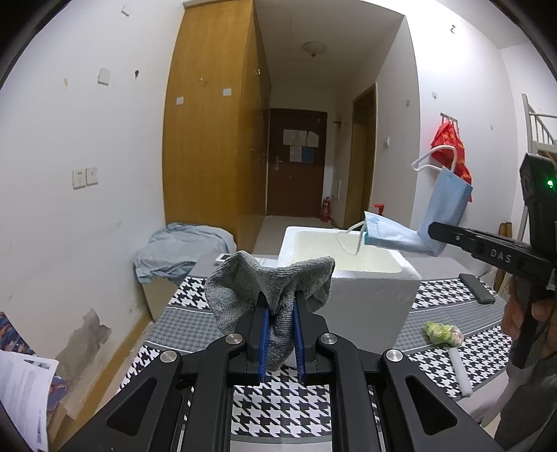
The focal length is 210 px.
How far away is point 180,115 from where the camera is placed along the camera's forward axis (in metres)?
1.226

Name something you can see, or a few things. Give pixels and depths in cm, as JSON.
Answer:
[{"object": "grey sock", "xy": [268, 289], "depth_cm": 10.8}, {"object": "houndstooth cloth", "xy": [279, 403], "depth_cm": 21.8}, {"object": "white foam box", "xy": [369, 296], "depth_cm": 21.9}]

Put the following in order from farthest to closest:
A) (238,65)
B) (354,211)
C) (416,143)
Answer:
(354,211) → (416,143) → (238,65)

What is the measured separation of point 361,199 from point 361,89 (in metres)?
1.535

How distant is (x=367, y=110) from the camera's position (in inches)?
88.01

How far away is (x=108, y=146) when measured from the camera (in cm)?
75.4

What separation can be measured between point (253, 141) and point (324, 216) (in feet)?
7.259

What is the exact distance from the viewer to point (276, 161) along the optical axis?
12.296 feet

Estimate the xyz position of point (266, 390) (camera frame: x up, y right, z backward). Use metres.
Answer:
(-0.200, -0.019, -0.237)

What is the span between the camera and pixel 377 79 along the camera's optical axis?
161.6 cm

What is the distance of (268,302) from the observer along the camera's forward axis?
0.351 feet

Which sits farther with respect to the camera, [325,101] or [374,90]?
[325,101]

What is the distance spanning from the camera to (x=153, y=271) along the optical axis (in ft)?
3.484

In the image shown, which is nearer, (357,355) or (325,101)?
(357,355)

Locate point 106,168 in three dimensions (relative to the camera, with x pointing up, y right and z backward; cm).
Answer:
(37.6, -89.2, -78.1)

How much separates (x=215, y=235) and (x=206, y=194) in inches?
12.24

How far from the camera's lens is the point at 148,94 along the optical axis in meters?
0.954

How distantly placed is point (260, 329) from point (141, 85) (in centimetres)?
152.7
